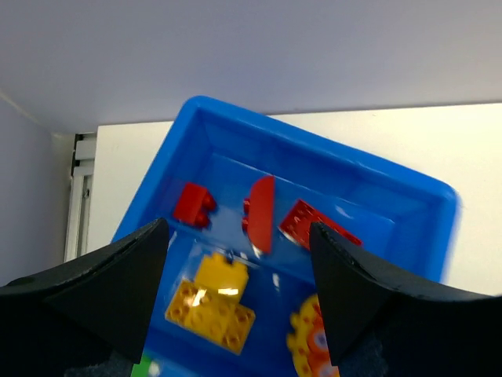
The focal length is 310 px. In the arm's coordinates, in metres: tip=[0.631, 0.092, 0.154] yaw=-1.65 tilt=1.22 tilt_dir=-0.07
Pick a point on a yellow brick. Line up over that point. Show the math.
Yellow brick: at (225, 278)
Spot straight below the gripper: (248, 258)
Gap right in the image ≈ -0.012 m
Gap up in the image ≈ -0.020 m
Image right, in the arm's axes = (cos(yaw), sin(yaw)) = (cos(-1.65), sin(-1.65)) = (-0.079, -0.997)
Image up, in the arm's axes = (-sin(yaw), cos(yaw)) = (0.997, -0.079)
Move = gap right × image right + gap up × image up = -0.012 × (-0.079, -0.997) + (-0.020) × (0.997, -0.079) = (-0.019, 0.014) m
Goal = tip + move = (0.631, 0.092) + (-0.019, 0.014) = (0.612, 0.106) m
Distance to move = √((-0.019)² + 0.014²) = 0.024 m
Lined up before the move (within 0.02 m)? 0.024 ≥ 0.02, so no
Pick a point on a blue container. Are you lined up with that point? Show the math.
Blue container: at (220, 145)
Spot straight below the gripper: (248, 258)
Gap right in the image ≈ -0.024 m
Gap up in the image ≈ 0.092 m
Image right, in the arm's axes = (cos(yaw), sin(yaw)) = (cos(-1.65), sin(-1.65)) = (-0.079, -0.997)
Image up, in the arm's axes = (-sin(yaw), cos(yaw)) = (0.997, -0.079)
Move = gap right × image right + gap up × image up = -0.024 × (-0.079, -0.997) + 0.092 × (0.997, -0.079) = (0.094, 0.017) m
Goal = tip + move = (0.631, 0.092) + (0.094, 0.017) = (0.725, 0.109) m
Distance to move = √(0.094² + 0.017²) = 0.096 m
Lined up (within 0.02 m)? 0.096 ≥ 0.02, so no
